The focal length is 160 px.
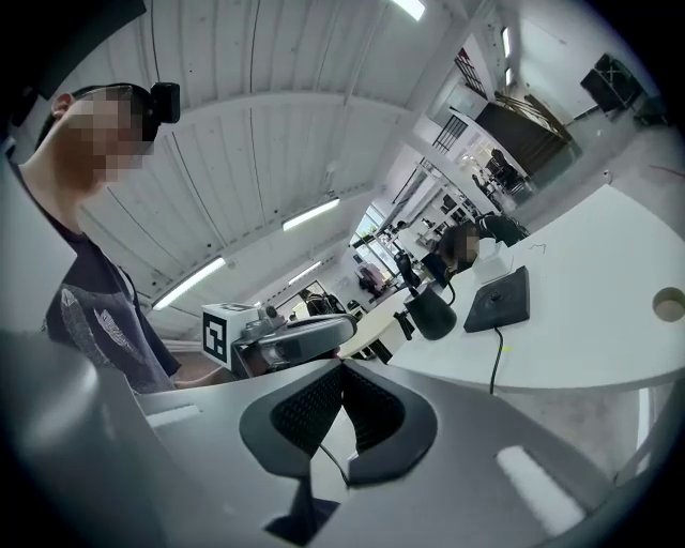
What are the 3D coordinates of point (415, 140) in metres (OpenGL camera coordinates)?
(1.328, 2.522, -2.296)

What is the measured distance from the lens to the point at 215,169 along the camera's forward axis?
1.223 meters

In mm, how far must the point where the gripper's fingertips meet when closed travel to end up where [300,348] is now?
61

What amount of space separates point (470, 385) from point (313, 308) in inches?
90.06

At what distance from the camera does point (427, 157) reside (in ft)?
7.722

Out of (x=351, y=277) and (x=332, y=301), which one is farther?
(x=351, y=277)

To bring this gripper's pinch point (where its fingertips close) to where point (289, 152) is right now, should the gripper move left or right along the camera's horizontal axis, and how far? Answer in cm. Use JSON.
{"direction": "left", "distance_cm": 66.7}

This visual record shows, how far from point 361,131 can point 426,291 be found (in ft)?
9.308

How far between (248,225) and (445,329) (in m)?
2.695

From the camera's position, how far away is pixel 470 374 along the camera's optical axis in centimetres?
24.9

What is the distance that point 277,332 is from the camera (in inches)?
7.01

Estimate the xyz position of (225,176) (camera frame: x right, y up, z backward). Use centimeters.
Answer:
(-128.3, 111.5, -136.2)

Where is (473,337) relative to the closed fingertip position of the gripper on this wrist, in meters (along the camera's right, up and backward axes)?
(0.331, -0.095, -0.220)

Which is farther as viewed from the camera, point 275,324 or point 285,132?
point 285,132

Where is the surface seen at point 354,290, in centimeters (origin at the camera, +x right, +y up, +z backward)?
(39.7, -42.4, -553.2)

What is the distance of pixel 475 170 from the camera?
4.813 metres

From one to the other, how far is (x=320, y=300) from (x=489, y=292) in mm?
2200

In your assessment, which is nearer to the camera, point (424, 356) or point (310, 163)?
point (424, 356)

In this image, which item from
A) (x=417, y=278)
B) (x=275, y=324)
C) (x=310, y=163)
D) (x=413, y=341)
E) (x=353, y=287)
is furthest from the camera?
(x=353, y=287)

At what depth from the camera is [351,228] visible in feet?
16.048

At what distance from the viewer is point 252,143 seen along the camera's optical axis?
1.277m

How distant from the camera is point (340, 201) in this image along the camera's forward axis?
10.594 ft

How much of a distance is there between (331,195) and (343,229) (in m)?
2.378

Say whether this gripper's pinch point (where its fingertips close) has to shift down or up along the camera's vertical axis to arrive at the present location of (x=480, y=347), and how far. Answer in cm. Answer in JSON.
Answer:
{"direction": "down", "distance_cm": 10.2}

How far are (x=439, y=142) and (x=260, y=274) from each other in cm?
858.7

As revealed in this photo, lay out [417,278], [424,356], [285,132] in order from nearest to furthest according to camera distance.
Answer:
[424,356] → [285,132] → [417,278]

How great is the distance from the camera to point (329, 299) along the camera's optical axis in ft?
8.097
